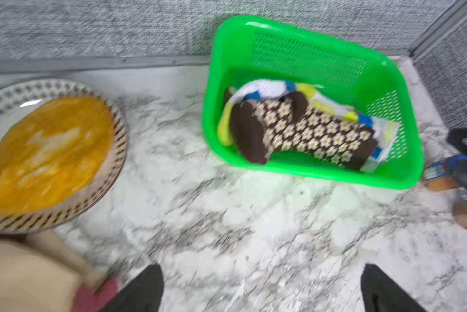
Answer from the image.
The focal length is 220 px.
### How much space is there between your fingertips and the plate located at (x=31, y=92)? Use inches.
Approximately 16.7 in

### Would you say the green basket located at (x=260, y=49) is less than 8 in from the gripper's fingertips? Answer yes or no.
No

